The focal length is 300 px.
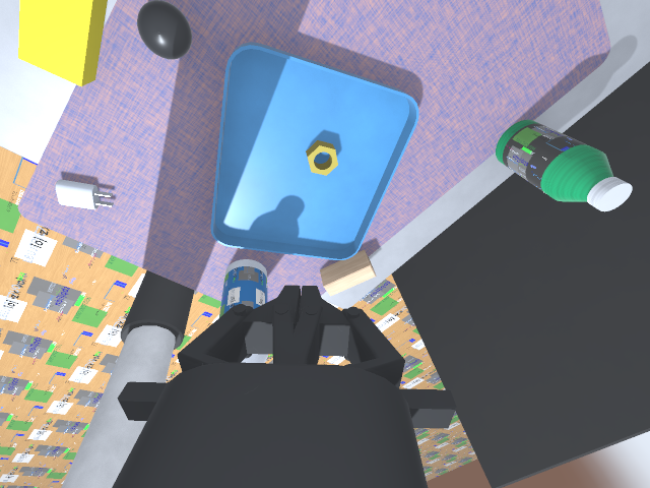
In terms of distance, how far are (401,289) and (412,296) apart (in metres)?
0.046

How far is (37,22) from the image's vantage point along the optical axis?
0.748ft

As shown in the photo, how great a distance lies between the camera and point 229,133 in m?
0.323

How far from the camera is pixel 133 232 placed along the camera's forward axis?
0.381 metres

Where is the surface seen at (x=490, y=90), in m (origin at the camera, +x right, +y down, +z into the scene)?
(0.186, -0.172, 0.342)

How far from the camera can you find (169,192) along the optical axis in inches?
14.03

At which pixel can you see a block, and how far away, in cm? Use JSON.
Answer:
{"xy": [346, 273], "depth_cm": 44.1}

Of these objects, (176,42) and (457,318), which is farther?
(457,318)

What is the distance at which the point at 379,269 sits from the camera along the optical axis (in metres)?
0.496

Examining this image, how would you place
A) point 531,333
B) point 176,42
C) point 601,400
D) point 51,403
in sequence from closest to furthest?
1. point 176,42
2. point 601,400
3. point 531,333
4. point 51,403

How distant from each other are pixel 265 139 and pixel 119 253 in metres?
0.248

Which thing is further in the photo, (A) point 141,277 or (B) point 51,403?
(B) point 51,403

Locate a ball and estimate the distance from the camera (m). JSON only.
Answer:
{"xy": [165, 29], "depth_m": 0.234}

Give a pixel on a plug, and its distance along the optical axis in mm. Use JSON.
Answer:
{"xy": [80, 194], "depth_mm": 326}

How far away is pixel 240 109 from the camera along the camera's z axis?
310 mm

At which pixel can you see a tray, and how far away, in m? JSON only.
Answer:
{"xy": [278, 141], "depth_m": 0.337}

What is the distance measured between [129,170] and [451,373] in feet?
2.192

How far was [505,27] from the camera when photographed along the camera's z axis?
1.001ft

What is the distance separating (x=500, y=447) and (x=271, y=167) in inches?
23.29

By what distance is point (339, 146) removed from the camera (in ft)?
1.154

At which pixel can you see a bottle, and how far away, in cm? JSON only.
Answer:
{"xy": [561, 166], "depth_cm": 30.4}

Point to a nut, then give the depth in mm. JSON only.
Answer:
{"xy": [326, 165], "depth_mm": 354}

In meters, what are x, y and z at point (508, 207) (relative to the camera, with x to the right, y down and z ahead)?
(0.428, -0.084, 0.710)
